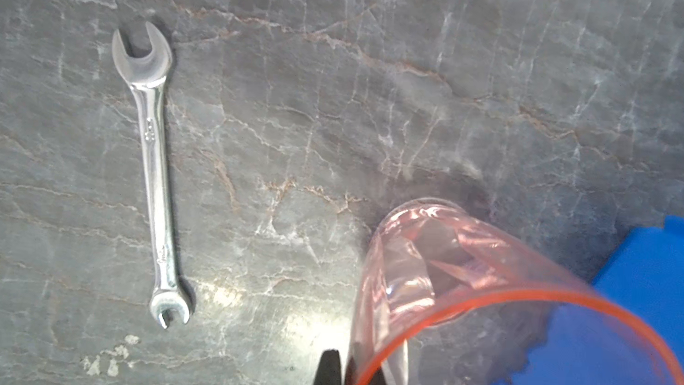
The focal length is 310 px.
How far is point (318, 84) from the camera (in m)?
0.14
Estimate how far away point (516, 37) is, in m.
0.14
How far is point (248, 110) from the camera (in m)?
0.14
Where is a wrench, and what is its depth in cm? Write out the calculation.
Position in the image: (155, 178)
Edges: (143, 55), (182, 322)
Span in the image = √((182 - 143)² + (322 - 55)²) = 270 px
Real span ≈ 12.3 cm
Distance = focal length × real span / span in the image = 310 × 12.3 / 270 = 14.1 cm
